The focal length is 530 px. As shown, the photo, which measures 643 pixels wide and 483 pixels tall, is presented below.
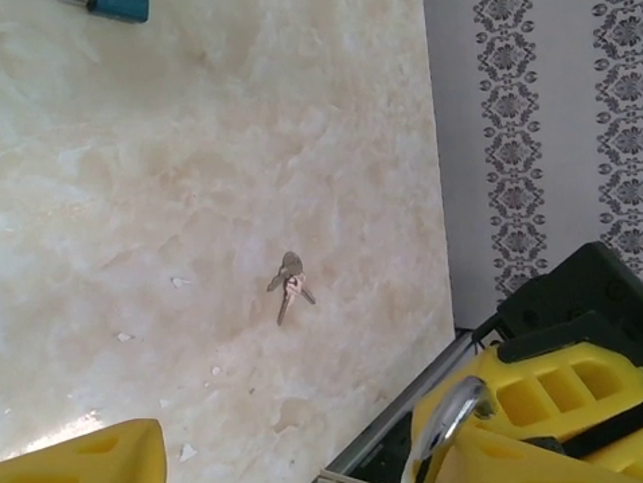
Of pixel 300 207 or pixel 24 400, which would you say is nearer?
pixel 24 400

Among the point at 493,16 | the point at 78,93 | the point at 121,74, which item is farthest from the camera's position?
the point at 493,16

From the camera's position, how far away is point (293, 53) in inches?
17.58

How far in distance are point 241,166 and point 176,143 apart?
0.061 meters

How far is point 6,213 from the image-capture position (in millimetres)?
256

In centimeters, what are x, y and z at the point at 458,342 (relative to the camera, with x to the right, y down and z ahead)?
(19.2, 14.3, 75.6)

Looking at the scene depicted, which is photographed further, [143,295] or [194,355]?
[194,355]

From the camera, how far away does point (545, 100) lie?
66.7cm

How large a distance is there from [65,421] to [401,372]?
1.310ft

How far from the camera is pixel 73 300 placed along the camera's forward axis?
284 millimetres

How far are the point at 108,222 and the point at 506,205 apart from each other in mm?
562

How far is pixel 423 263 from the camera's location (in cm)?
64.9

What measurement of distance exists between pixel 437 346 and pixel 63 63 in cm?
54.5

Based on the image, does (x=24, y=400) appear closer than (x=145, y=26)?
Yes

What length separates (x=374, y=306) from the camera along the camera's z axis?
0.552m

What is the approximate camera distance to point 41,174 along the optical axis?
0.887ft

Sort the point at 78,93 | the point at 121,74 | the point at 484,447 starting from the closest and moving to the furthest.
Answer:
1. the point at 484,447
2. the point at 78,93
3. the point at 121,74

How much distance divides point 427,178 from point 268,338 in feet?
1.102

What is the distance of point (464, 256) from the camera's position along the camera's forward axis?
2.534 feet

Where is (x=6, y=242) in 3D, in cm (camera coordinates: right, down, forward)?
(-15.8, 0.1, 25.6)

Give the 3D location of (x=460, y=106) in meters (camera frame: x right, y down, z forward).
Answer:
(0.186, -0.180, 0.725)

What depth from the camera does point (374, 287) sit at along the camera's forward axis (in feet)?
1.813

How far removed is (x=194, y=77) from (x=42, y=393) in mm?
220
